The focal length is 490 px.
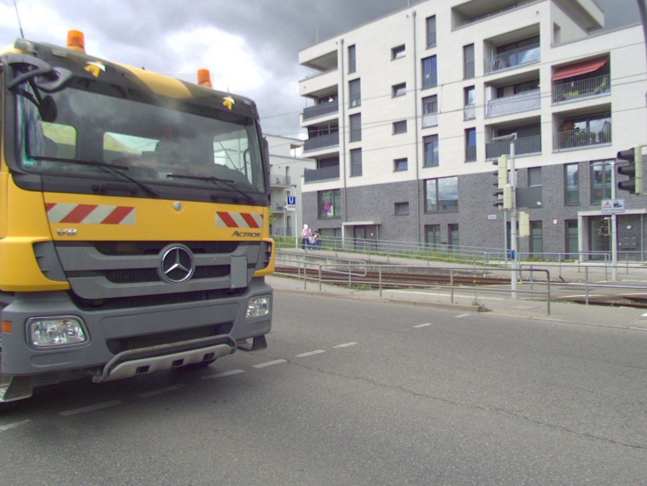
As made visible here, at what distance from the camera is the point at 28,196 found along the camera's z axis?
12.3 feet

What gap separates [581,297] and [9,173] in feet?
41.9

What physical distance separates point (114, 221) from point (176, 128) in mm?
2492

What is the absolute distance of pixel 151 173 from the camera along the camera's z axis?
176 inches

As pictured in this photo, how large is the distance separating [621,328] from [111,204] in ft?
25.9

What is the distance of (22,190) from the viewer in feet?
12.2

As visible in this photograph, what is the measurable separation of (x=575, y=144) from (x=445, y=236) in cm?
1048

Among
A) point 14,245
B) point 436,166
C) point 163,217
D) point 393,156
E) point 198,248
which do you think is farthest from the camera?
point 393,156

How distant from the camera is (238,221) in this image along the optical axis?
5110 mm

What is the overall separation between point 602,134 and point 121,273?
1222 inches

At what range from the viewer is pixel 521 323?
8.75 m

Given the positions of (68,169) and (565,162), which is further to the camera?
(565,162)

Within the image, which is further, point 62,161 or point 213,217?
point 62,161

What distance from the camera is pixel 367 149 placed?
40622 millimetres

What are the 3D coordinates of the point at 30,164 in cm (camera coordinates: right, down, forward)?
(-222, -58, 382)

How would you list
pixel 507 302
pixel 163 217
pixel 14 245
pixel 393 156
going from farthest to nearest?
pixel 393 156 > pixel 507 302 > pixel 163 217 > pixel 14 245

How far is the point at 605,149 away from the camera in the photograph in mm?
28162

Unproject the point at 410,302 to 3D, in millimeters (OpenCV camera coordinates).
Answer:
(1965, 1308, 11048)

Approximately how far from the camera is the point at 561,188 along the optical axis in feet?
98.4

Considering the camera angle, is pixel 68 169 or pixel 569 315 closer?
pixel 68 169

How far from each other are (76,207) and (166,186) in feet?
2.49

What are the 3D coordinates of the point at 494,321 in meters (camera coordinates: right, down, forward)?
(3.16, 1.40, 8.99)

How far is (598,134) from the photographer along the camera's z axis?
28.6 meters
